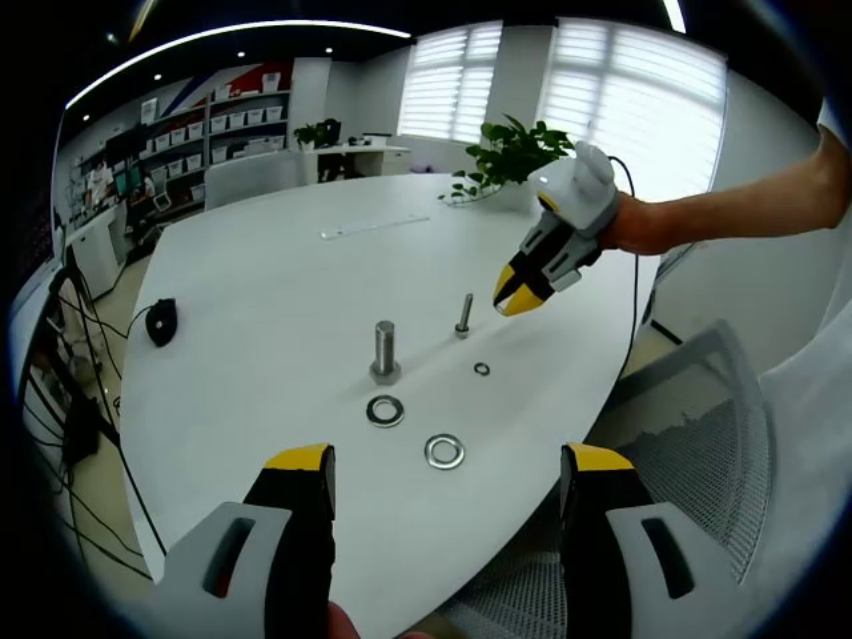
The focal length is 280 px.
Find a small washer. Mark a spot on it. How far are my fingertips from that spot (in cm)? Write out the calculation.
Where the fingertips would meet: at (447, 458), depth: about 11.6 cm
Small washer: at (377, 400), depth: about 27.0 cm
Ahead = object depth - fingertip depth = 27.0 - 11.6 = 15.4 cm
Right of the fingertips: about -6.5 cm
Down from the fingertips: about 1.4 cm
Straight-line distance = sqrt(ahead^2 + right^2 + down^2) = sqrt(15.4^2 + (-6.5)^2 + 1.4^2) = 16.8 cm
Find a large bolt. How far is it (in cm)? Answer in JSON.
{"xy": [386, 372], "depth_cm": 28.4}
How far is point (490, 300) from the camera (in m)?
0.443
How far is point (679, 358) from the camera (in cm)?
33.1
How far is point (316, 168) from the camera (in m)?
2.148
